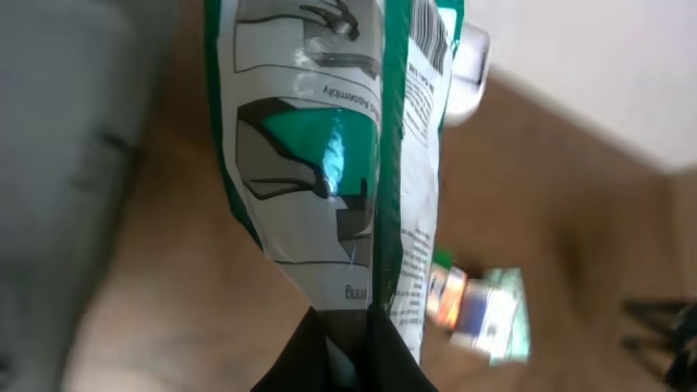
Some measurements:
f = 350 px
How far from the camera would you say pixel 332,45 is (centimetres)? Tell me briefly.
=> 8 centimetres.
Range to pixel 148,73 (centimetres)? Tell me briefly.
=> Close to 42 centimetres.
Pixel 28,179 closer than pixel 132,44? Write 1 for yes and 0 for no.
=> 1
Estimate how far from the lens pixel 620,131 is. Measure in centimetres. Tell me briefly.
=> 82 centimetres from the camera.
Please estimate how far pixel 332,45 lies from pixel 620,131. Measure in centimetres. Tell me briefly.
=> Roughly 98 centimetres.
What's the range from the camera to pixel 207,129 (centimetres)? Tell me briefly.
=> Roughly 44 centimetres from the viewpoint.
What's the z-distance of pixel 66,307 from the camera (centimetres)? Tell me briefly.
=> Somewhere near 34 centimetres.
